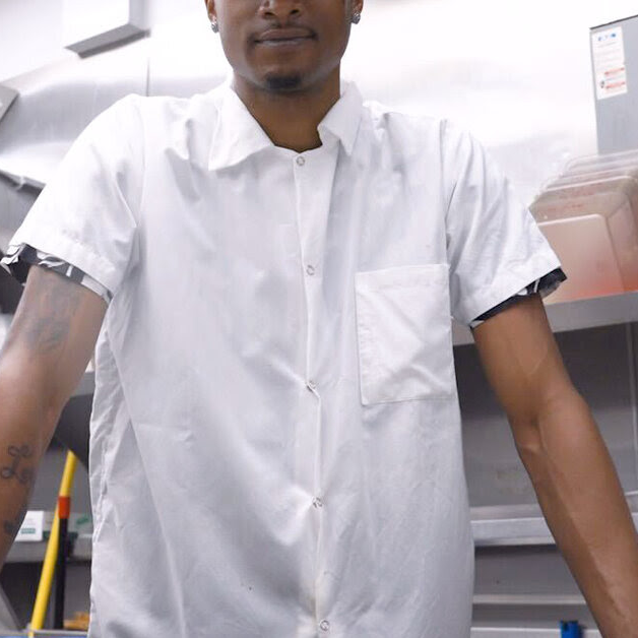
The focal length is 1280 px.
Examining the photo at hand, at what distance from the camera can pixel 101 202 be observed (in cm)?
131

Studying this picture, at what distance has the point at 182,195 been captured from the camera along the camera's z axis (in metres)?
1.38

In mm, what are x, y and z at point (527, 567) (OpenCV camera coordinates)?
(420, 499, 2609)

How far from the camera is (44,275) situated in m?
1.26

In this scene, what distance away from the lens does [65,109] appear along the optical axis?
365 cm

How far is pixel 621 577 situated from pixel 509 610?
147 cm

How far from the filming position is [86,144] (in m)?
1.36

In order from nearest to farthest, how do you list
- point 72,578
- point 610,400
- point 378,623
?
point 378,623
point 610,400
point 72,578

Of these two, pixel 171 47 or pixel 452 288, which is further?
pixel 171 47

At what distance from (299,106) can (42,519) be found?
2.03 m

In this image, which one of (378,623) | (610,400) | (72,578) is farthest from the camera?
(72,578)

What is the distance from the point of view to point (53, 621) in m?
3.16

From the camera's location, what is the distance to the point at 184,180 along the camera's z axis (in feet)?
4.55

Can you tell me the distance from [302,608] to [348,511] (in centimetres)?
10

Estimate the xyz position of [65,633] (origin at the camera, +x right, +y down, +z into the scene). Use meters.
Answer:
(-0.46, 0.56, 2.32)

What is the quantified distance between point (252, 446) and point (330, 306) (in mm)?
179

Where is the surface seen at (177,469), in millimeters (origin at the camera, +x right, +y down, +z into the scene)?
(-143, 152, 1295)

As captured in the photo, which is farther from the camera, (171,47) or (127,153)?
(171,47)

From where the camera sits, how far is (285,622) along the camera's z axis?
1.25 m

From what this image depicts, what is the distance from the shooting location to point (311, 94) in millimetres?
1411

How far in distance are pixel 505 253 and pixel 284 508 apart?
370mm

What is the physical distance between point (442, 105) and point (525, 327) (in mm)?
1655

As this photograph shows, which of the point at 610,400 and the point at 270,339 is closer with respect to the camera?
the point at 270,339
